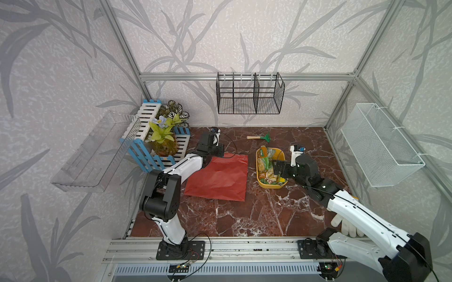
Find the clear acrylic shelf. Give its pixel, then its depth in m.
(89, 169), 0.652 m
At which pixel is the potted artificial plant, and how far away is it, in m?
(164, 137), 0.850 m
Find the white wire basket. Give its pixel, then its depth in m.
(389, 160), 0.630 m
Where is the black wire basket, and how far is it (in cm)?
(237, 93), 106.1 cm
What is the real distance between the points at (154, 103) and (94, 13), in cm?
42.5
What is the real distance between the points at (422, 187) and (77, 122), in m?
1.280
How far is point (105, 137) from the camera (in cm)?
74.7
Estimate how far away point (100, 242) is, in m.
0.717
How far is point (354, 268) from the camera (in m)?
0.707
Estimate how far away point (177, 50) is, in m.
0.878
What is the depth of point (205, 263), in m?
0.723
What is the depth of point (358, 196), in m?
0.954
